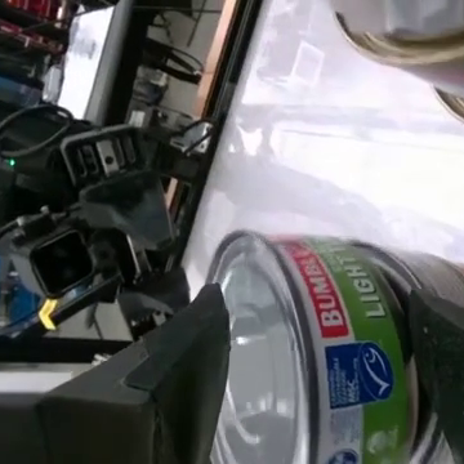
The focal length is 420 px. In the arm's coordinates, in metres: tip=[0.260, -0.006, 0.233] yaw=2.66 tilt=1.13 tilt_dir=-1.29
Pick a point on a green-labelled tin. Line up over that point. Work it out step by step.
Green-labelled tin: at (316, 348)
Going straight down, the gripper lands at: (322, 304)
Error right in the image ≈ 0.009 m
Error up in the image ≈ -0.013 m
Image right, in the arm's axes = (cos(yaw), sin(yaw)) = (cos(2.66), sin(2.66)) = (-0.886, 0.463)
Image up, in the arm's axes = (-sin(yaw), cos(yaw)) = (-0.463, -0.886)
Move = error right · image right + error up · image up = 0.009 · (-0.886, 0.463) + (-0.013) · (-0.463, -0.886) = (-0.002, 0.016) m
Target = tip + move = (0.260, -0.006) + (-0.002, 0.016) = (0.258, 0.010) m
Length of the move = √((-0.002)² + 0.016²) = 0.016 m
Lined up before the move (within 0.02 m)? 0.016 < 0.02, so yes
